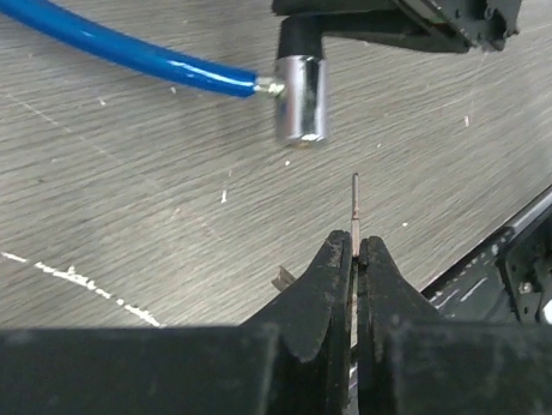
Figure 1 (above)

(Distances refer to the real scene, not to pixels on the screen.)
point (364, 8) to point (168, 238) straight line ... 136 mm
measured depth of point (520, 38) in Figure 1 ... 470 mm
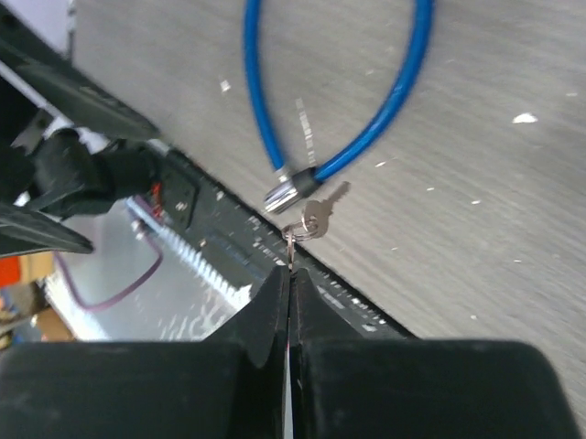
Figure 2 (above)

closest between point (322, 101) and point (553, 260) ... point (553, 260)
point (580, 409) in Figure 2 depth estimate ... 272 mm
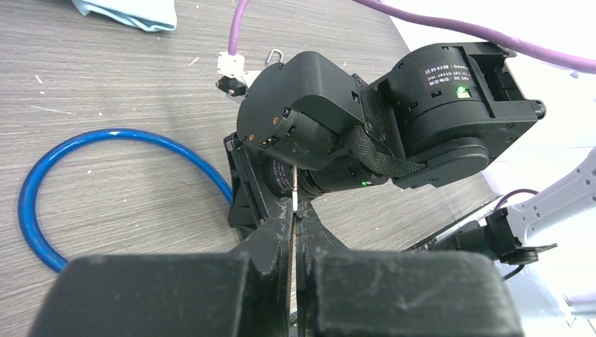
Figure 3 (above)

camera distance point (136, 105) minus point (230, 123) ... -62 mm
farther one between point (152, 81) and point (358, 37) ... point (358, 37)
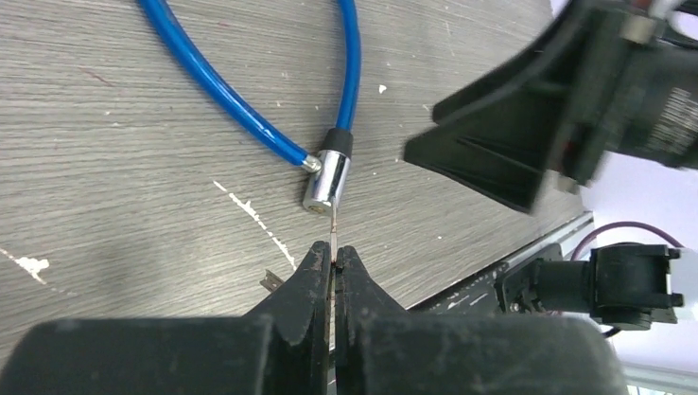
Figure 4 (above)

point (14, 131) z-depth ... 172 mm
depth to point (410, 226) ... 365 mm
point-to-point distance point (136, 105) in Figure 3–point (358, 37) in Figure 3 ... 572 mm
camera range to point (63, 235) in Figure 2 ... 177 mm
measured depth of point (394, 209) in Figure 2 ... 323 mm
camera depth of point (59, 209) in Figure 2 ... 419 mm
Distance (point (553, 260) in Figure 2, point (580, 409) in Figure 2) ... 111 mm
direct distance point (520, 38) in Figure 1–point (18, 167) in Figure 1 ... 446 mm
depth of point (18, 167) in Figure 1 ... 220 mm
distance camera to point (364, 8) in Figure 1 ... 200 mm
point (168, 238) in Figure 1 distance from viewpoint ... 254 mm
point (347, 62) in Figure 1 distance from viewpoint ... 330 mm
